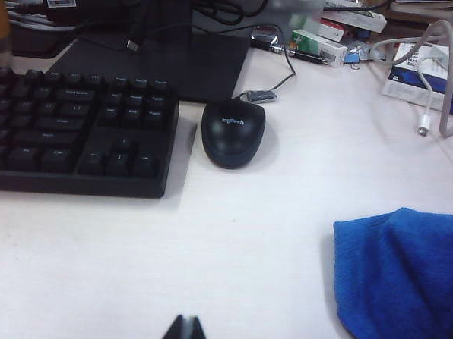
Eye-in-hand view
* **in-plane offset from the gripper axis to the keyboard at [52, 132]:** Left by 128mm; down by 20mm.
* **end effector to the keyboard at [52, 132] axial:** 198mm.
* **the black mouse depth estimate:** 313mm.
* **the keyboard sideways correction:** Left by 128mm.
